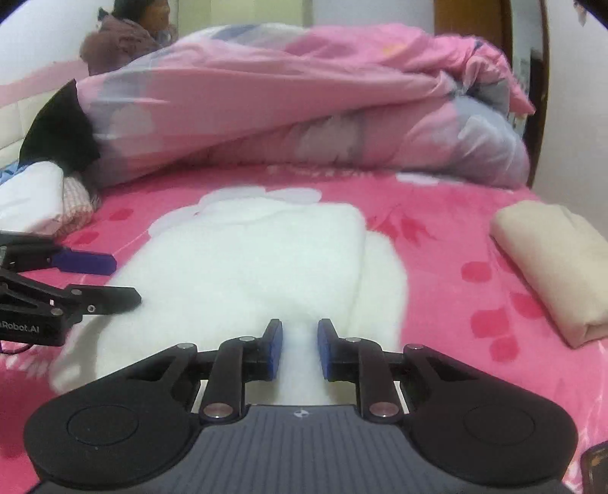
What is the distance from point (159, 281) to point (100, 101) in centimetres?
50.1

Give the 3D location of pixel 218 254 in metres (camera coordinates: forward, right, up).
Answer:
(0.186, -0.058, 0.004)

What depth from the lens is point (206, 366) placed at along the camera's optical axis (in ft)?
0.27

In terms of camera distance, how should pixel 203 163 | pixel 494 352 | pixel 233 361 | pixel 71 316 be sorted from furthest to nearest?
pixel 203 163
pixel 494 352
pixel 71 316
pixel 233 361

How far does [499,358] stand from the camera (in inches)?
7.17

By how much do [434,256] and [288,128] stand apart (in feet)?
1.20

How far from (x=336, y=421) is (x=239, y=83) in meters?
0.46

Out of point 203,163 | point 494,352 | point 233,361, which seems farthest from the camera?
point 203,163

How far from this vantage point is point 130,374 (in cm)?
6.5

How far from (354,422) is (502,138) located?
26.01 inches

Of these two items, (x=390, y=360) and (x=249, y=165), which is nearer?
(x=390, y=360)

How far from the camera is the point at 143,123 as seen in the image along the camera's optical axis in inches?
16.20

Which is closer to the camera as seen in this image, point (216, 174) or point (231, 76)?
point (231, 76)

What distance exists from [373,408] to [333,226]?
17.6cm

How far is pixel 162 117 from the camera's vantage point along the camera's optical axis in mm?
407

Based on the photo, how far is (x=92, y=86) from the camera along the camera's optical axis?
0.39 m

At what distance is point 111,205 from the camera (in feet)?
1.51

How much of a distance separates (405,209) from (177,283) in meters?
0.35

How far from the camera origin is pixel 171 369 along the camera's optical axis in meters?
0.07

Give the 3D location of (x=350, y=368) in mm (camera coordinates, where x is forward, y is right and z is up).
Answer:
(87, 15, -35)

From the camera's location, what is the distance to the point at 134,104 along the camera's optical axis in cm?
38.6

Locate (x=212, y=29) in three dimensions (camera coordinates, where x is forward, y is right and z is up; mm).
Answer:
(368, -167, 421)

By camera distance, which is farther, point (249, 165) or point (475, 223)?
point (249, 165)
